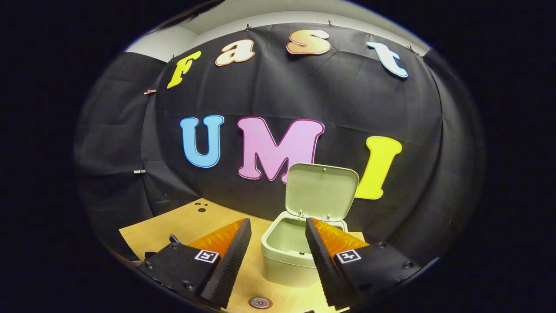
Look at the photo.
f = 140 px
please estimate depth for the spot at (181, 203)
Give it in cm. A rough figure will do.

I'd say 85 centimeters.

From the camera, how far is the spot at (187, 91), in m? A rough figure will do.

0.55 meters.

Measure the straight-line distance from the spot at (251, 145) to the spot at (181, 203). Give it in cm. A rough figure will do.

83 centimeters

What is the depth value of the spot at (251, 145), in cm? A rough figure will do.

About 56 centimeters from the camera.

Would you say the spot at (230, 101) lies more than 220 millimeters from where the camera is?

Yes

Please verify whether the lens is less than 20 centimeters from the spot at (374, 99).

No

